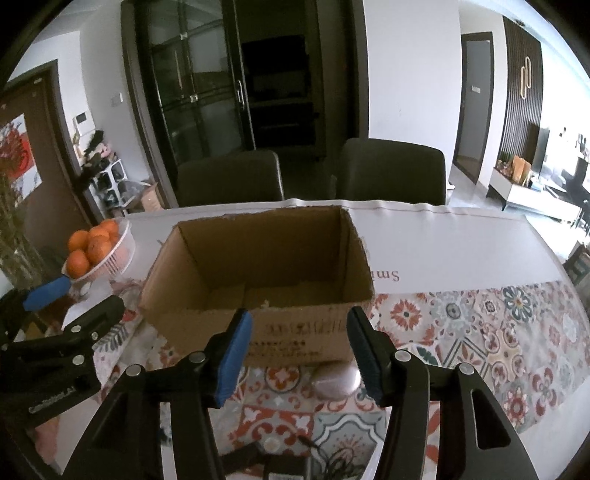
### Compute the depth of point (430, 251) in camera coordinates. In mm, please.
414mm from the camera.

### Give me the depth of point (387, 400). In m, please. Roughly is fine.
Estimated at 0.06m.

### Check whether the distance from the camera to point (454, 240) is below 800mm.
Yes.

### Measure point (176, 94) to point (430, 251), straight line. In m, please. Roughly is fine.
Around 1.71m, point to point.

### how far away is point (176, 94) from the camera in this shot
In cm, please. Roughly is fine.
Looks like 111cm.

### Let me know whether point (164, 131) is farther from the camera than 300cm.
No.

